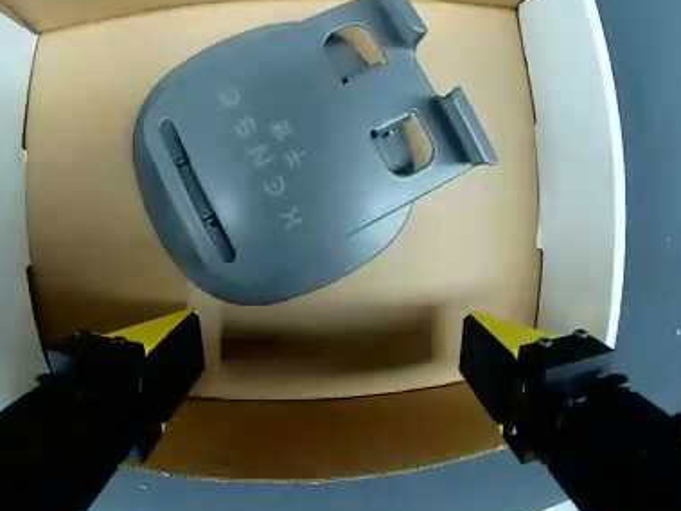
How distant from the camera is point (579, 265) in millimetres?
96

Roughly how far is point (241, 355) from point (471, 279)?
78mm

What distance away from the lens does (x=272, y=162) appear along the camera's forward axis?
89mm

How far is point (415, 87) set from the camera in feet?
0.286

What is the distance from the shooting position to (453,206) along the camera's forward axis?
0.115m

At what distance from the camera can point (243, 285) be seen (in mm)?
96

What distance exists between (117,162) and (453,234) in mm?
110

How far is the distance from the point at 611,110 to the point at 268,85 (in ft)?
0.296

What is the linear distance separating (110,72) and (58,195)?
0.046 meters

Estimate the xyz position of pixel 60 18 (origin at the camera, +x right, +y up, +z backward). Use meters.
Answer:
(-0.101, 0.078, -0.087)

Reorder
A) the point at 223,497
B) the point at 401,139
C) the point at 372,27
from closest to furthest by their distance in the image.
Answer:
1. the point at 372,27
2. the point at 401,139
3. the point at 223,497

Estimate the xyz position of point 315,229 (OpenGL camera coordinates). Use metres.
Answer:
(-0.006, 0.006, -0.093)

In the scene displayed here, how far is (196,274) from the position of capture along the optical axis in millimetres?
99

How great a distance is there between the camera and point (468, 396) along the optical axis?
119mm

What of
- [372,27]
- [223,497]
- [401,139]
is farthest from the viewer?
[223,497]

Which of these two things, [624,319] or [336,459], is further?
[624,319]

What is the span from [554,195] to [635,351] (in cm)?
10.4

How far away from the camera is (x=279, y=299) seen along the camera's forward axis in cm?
9.9

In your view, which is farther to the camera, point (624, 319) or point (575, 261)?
point (624, 319)

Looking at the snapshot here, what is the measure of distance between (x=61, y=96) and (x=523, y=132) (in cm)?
16.2

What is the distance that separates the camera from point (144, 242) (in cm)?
10.9

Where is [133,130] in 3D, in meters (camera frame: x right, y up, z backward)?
(-0.066, 0.037, -0.103)

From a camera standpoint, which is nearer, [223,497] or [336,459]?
[336,459]
